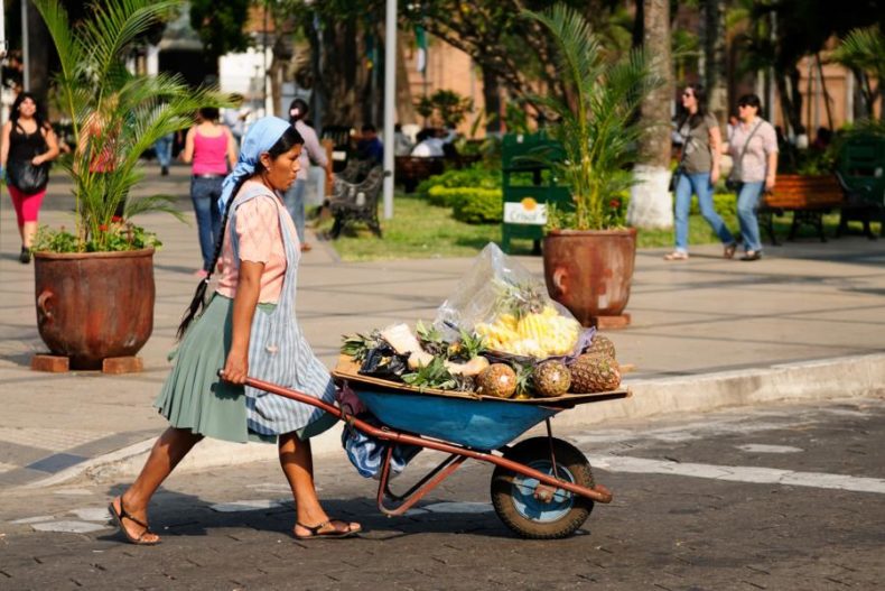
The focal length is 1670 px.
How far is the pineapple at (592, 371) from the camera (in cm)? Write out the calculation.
Edge pixels: (570, 373), (621, 373)
Actual size ≈ 19.1 cm
Size in pixels = 621 - 570 = 51 px
Depth = focal length × actual size / size in pixels = 1670 × 19.1 / 51 = 625.4 cm
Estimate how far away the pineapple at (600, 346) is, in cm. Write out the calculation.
Edge pixels: (585, 349), (616, 356)
Actual size ≈ 12.6 cm
Size in pixels = √((616 - 585)² + (356 - 349)²) = 32 px
Depth = focal length × actual size / size in pixels = 1670 × 12.6 / 32 = 657.6 cm
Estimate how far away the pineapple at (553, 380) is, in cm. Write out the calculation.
Edge pixels: (532, 378), (571, 378)
Actual size ≈ 14.4 cm
Size in pixels = 571 - 532 = 39 px
Depth = focal length × actual size / size in pixels = 1670 × 14.4 / 39 = 616.6 cm
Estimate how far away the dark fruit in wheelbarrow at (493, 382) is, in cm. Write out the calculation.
Edge pixels: (475, 380), (517, 380)
Actual size ≈ 15.6 cm
Size in pixels = 517 - 475 = 42 px
Depth = focal length × actual size / size in pixels = 1670 × 15.6 / 42 = 620.3 cm
